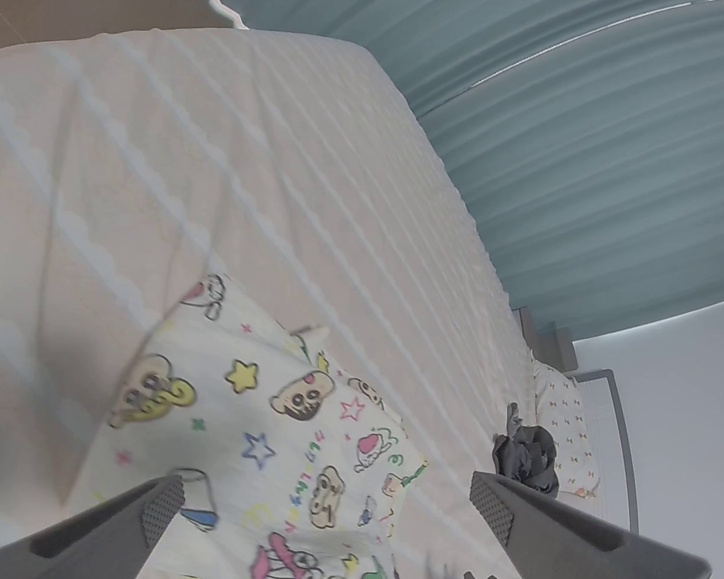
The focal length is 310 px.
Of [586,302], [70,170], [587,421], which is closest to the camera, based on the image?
[70,170]

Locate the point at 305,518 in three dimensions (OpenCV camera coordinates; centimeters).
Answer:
(-3.6, 15.9, 17.6)

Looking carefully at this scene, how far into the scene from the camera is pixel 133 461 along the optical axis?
10.9 centimetres

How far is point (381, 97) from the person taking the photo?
0.847 meters

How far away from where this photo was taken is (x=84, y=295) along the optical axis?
143mm

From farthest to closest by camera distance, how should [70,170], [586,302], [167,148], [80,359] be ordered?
[586,302] > [167,148] > [70,170] > [80,359]

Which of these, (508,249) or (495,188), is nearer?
(495,188)

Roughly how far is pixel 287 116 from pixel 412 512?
56.0 cm

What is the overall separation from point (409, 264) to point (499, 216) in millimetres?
1174

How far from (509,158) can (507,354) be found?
876 millimetres

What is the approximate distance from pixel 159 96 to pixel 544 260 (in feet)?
5.904

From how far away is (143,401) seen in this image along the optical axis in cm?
12.8

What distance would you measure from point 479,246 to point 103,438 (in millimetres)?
1272

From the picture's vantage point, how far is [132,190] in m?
0.192

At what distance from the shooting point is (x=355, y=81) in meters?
0.718

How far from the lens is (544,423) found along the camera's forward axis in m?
1.233

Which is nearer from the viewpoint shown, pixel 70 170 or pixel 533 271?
pixel 70 170

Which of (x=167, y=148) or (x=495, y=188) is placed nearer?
(x=167, y=148)

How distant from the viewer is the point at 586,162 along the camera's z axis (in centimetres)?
121.0

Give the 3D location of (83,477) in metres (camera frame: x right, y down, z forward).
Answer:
(-0.142, 0.094, 0.100)

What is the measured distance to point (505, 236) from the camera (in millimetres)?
1564

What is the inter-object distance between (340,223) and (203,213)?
0.204m

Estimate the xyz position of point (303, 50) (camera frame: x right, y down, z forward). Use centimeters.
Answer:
(-10.6, -49.8, 54.7)
